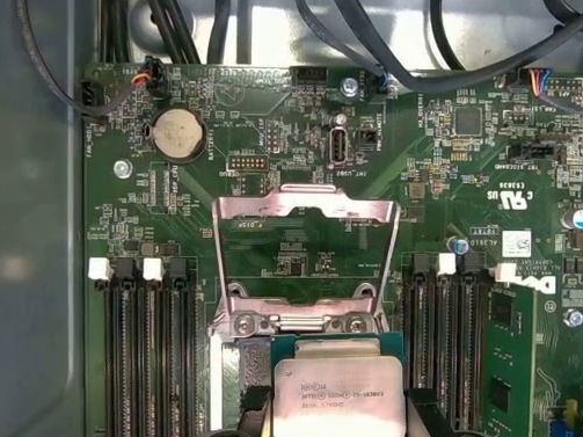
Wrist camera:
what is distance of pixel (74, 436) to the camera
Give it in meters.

0.190 meters

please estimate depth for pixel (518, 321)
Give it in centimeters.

16.8 centimeters

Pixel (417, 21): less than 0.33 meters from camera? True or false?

true

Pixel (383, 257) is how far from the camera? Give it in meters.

0.195 meters

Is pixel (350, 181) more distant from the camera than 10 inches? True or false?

false

